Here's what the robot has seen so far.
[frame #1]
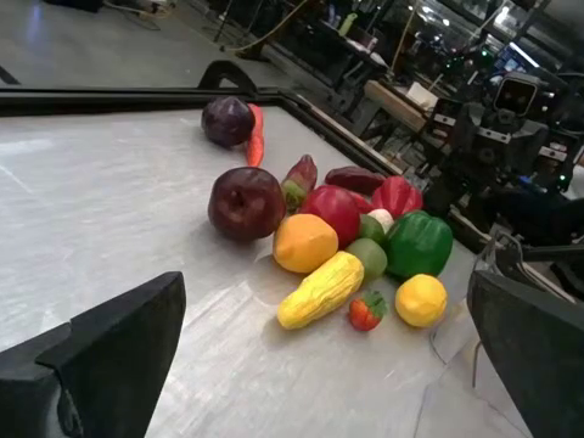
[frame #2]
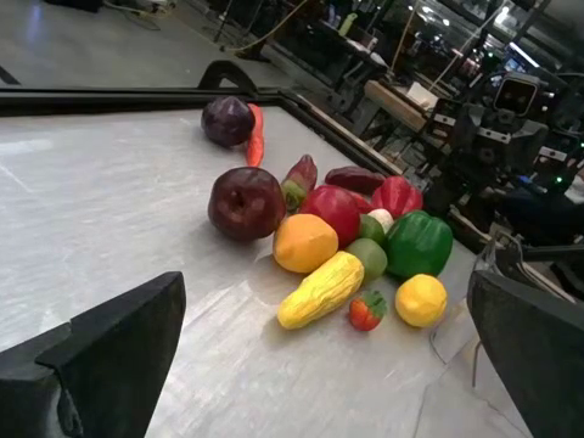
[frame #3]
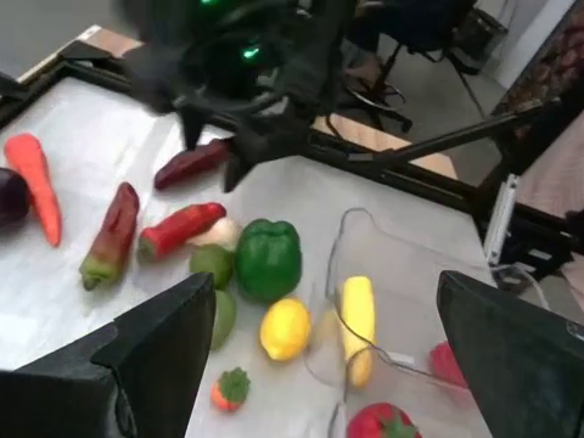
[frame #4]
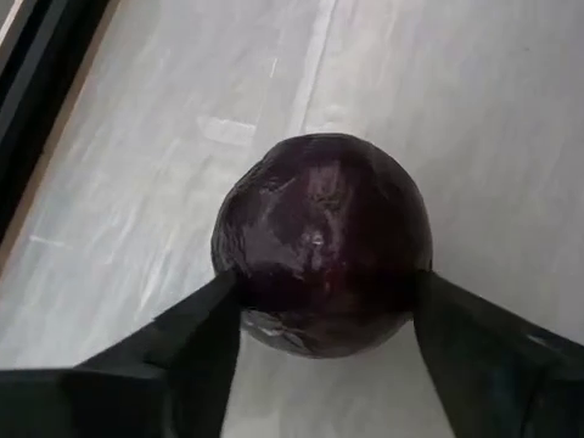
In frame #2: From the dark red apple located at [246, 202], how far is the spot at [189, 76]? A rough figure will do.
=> roughly 3.27 m
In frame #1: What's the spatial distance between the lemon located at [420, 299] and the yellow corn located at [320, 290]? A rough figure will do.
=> Approximately 0.12 m.
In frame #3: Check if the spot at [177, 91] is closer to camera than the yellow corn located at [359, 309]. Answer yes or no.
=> yes
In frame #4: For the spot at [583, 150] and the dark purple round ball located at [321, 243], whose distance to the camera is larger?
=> The spot at [583, 150], it's more distant.
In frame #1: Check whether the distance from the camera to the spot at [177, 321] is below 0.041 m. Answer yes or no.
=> no
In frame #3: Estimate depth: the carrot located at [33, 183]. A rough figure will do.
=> Close to 0.42 m.
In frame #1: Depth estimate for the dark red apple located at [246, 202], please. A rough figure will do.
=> 0.34 m from the camera.
